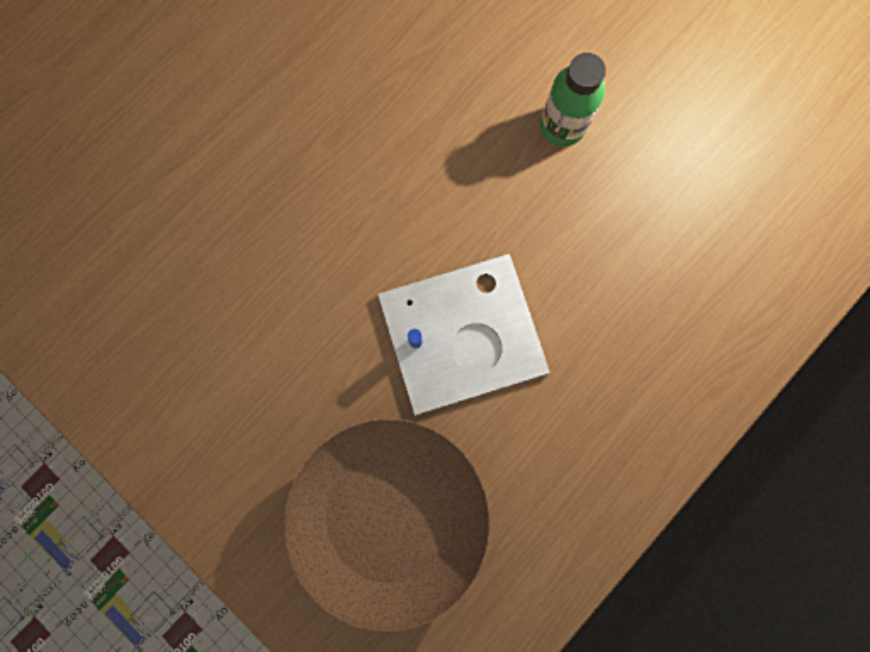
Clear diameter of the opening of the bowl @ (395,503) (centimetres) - 16 cm
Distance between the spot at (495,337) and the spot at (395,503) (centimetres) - 17 cm
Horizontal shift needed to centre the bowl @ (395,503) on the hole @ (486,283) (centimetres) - 22 cm
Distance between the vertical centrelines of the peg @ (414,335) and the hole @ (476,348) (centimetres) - 5 cm
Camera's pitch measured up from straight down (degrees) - 9 deg
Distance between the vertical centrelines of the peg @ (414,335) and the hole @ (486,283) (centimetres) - 8 cm
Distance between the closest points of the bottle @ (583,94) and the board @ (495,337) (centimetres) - 12 cm
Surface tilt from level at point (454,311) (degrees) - 0 deg
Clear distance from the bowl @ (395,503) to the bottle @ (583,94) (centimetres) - 29 cm
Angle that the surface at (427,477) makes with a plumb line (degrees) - 89 deg
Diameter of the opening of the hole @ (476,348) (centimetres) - 4 cm
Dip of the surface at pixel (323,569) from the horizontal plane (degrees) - 41 deg
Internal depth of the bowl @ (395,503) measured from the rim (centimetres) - 3 cm
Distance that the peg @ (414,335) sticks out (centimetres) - 4 cm
